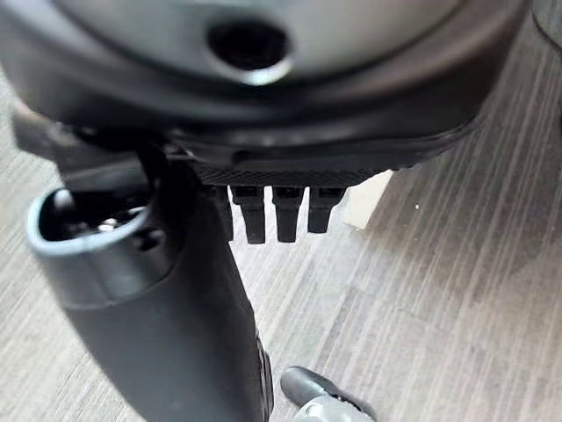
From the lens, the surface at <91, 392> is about 60.7 centimeters away.
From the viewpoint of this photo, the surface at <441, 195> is 66.0 centimeters away.
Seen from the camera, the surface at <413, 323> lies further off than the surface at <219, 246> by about 49.5 centimeters.
